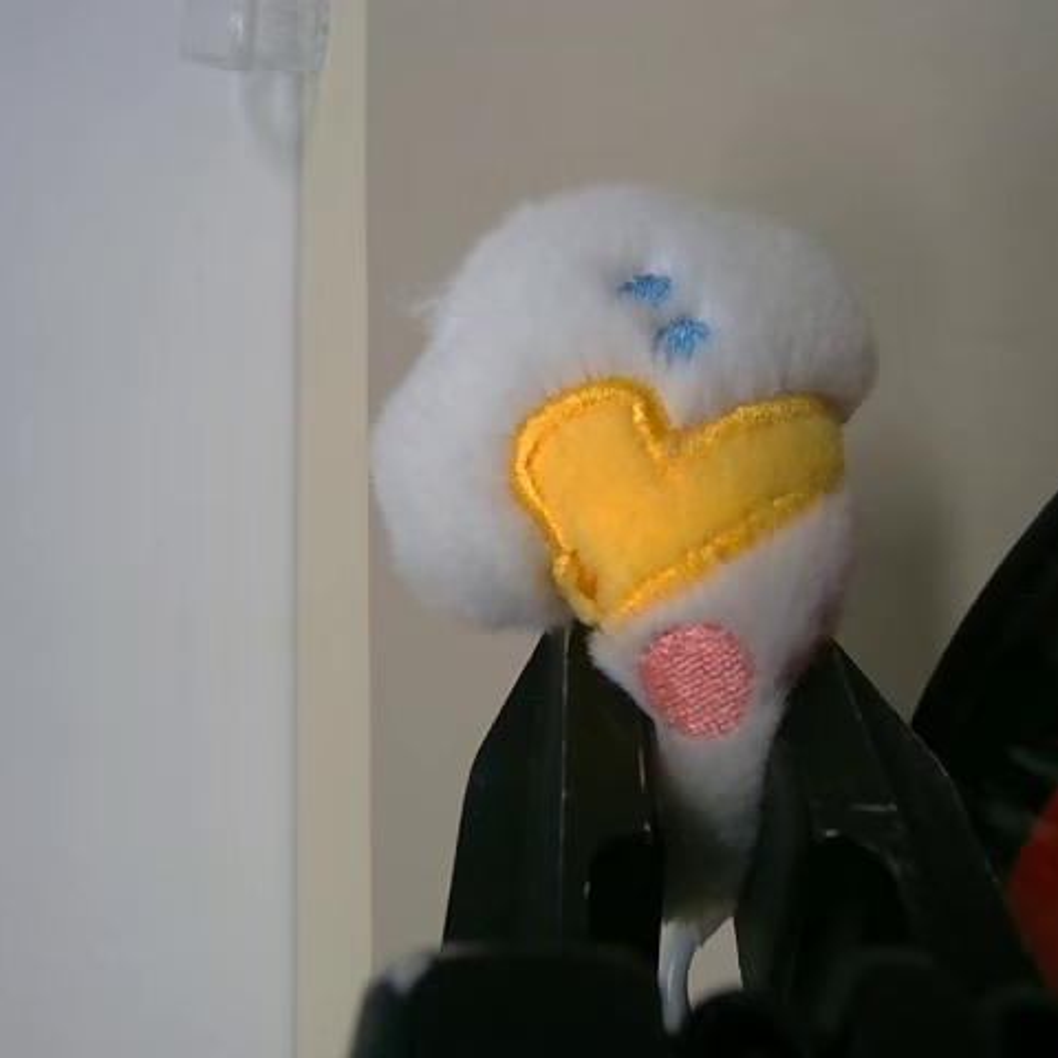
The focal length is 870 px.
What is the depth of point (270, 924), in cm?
57.3
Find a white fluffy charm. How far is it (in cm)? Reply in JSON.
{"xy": [629, 422], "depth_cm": 6.8}
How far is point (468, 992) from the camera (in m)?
0.051
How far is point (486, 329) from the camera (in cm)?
7.4
